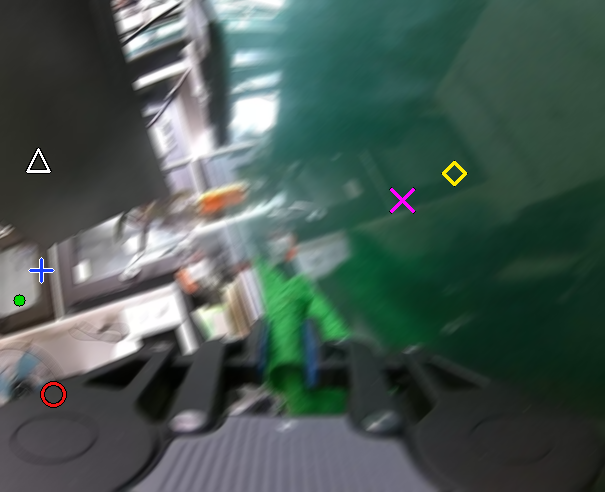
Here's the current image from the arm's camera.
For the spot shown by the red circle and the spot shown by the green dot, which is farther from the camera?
the spot shown by the green dot
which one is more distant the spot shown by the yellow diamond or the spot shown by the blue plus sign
the spot shown by the blue plus sign
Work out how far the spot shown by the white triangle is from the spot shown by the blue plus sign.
122.3 centimeters
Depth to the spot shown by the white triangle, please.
36.2 centimeters
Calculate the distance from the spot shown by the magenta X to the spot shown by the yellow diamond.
2.9 centimeters
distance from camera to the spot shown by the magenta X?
11.3 centimeters
